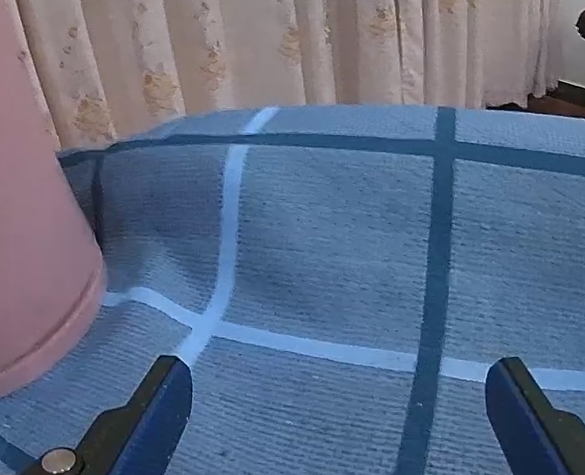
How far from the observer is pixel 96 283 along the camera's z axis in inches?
9.72

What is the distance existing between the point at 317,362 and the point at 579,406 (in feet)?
0.362

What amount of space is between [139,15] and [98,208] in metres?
0.650

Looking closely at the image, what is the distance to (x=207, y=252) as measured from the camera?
25.1 cm

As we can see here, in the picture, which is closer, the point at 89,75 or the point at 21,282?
the point at 21,282

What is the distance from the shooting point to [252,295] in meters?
0.234

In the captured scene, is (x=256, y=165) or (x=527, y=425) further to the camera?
(x=256, y=165)

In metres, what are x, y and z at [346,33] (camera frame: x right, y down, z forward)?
(0.135, -0.535, 1.187)

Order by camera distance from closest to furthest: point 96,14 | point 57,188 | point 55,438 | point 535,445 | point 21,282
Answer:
point 535,445 < point 55,438 < point 21,282 < point 57,188 < point 96,14

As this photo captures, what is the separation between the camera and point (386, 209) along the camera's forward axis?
22.2 cm

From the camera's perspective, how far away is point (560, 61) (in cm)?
207.8

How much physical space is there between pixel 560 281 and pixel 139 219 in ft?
0.741

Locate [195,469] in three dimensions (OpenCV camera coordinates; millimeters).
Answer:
(-37, 85, 161)

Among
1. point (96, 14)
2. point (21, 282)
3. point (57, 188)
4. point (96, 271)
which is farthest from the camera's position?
point (96, 14)

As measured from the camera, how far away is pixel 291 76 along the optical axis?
110.4cm

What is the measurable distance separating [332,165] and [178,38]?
800mm

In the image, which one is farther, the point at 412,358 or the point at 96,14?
the point at 96,14

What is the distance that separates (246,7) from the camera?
0.975 meters

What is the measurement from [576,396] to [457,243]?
0.284ft

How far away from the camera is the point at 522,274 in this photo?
19.7 centimetres

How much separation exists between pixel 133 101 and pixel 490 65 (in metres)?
1.469

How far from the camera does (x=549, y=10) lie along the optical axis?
182.6cm

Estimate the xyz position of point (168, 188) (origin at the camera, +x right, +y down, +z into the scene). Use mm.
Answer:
(-69, -27, 262)
